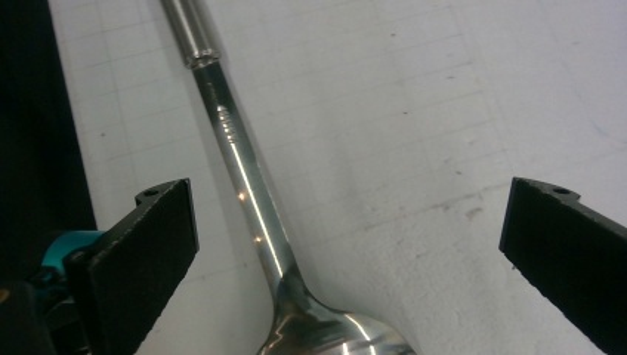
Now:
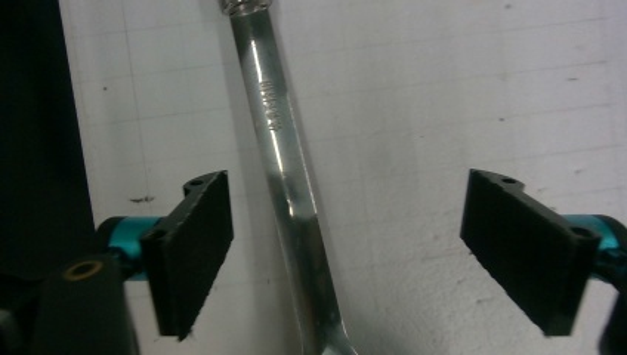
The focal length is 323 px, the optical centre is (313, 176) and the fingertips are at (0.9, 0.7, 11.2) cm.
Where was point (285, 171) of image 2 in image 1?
[245, 173]
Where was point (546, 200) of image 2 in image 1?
[452, 167]
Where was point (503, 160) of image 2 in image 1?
[413, 142]
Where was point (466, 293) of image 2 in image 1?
[406, 251]
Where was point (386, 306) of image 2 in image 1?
[343, 272]
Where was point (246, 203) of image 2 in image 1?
[220, 205]
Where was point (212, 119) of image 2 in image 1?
[186, 145]
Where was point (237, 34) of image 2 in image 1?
[198, 81]
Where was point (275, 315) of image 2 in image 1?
[254, 293]
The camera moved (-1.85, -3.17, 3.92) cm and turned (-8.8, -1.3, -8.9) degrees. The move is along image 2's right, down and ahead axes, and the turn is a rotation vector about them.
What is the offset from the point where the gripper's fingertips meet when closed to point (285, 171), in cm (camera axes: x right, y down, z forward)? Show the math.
In image 1: (245, 173)
Lens distortion: small
Corrected for the turn = (245, 173) rotated by (8.8, 1.3, 8.9) degrees = (257, 113)
Shift in y = 113 - 171 = -58 px
Pixels from centre = 113 - 176 = -63 px
Depth = (focal length × move down - pixels from centre × move ahead) / shift = (323 × (-3.17) - (-63) × 3.92) / (-58) = (-1023.91 - (-246.96)) / (-58) = -776.95 / (-58) = 13.4 cm
Right of the camera = (x - centre x) × depth / focal length = (285 - 313) × 13.4 / 323 = -1.2 cm
Down from the camera = (y - centre y) × depth / focal length = (171 - 176) × 13.4 / 323 = -0.2 cm
Offset = (right, down, depth) - fingertips = (-1.2, -0.2, 13.4) - (0.9, 0.7, 11.2) = (-2.1, -0.9, 2.2) cm
Would closing now pinch that exact spot? no
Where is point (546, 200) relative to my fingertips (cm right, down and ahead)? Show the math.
In image 1: (452, 167)
Lens distortion: small
Corrected for the turn = (452, 167) rotated by (8.8, 1.3, 8.9) degrees = (466, 139)
Shift in x = 466 - 546 = -80 px
Pixels from centre = 466 - 313 = 153 px
Depth = (focal length × move right - pixels from centre × move ahead) / shift = (323 × (-1.85) - 153 × 3.92) / (-80) = (-597.55 - 599.76) / (-80) = -1197.31 / (-80) = 15.0 cm
Right of the camera ≈ 11.0 cm
Down from the camera ≈ 1.1 cm
Offset = (right, down, depth) - fingertips = (11.0, 1.1, 15.0) - (0.9, 0.7, 11.2) = (10.1, 0.4, 3.8) cm
Would closing now pinch that exact spot? no
